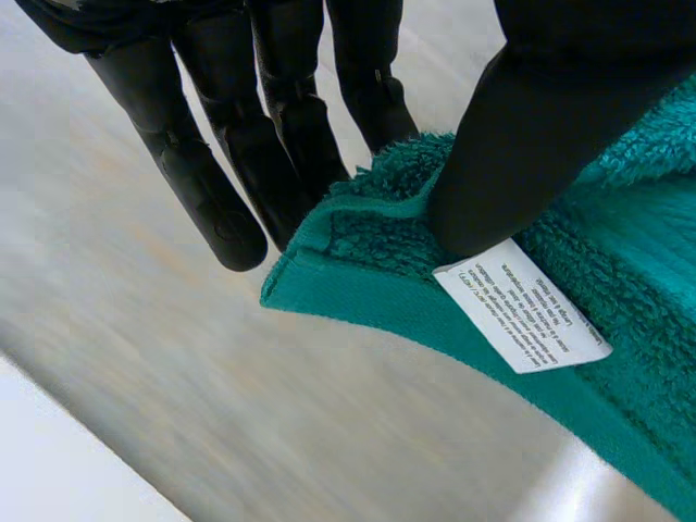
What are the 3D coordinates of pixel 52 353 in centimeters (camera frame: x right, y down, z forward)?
(-37.3, 11.3, 53.2)

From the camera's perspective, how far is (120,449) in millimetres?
534

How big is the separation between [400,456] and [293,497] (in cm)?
15.0

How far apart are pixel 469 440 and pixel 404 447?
0.09 meters

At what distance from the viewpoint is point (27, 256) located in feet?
1.76

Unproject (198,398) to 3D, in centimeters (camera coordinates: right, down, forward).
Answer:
(-19.3, 17.2, 54.6)

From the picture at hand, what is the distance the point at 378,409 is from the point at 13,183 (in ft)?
1.83

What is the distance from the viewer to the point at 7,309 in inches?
20.88

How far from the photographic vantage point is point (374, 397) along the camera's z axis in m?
0.57

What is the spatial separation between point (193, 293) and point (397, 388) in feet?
0.97

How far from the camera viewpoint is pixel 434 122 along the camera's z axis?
1.981 feet

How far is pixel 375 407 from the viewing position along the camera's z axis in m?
0.56

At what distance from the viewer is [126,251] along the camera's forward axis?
550 mm

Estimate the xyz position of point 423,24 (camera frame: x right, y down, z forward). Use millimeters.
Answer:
(107, -345, 609)

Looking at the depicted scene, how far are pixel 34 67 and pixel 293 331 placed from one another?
487 millimetres

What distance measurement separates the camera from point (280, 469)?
551 millimetres

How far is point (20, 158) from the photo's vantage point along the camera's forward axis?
54.7 centimetres

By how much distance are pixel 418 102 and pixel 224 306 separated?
0.39m
